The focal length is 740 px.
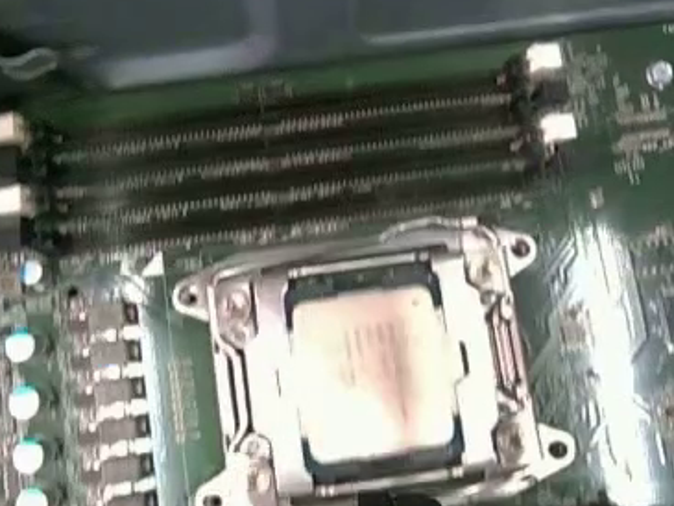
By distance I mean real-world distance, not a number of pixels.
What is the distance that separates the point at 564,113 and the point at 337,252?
0.072m

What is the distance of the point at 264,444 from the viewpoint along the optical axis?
19.6 centimetres

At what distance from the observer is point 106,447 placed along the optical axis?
0.196 metres

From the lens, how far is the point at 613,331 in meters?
0.205

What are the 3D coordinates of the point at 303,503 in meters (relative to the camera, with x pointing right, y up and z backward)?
(-0.009, -0.066, -0.194)

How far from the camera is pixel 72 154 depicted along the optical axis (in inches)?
8.22

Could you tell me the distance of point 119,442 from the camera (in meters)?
0.192

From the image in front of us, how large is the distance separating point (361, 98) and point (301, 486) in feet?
0.358

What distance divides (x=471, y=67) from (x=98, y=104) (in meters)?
0.109

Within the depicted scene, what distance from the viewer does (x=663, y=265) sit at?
20.8cm

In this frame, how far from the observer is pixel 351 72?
0.215 m

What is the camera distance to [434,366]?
19.5cm

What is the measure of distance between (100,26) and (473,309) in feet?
0.403

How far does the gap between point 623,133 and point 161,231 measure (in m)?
0.137

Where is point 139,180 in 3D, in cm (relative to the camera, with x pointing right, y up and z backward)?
(-5.6, 2.1, -20.9)

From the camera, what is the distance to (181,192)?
0.209 meters

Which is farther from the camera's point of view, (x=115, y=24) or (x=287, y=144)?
(x=287, y=144)

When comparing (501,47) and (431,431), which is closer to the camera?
(431,431)

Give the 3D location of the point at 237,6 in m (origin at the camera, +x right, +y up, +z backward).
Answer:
(-0.025, 0.063, -0.187)

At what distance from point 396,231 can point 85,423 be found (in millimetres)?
100
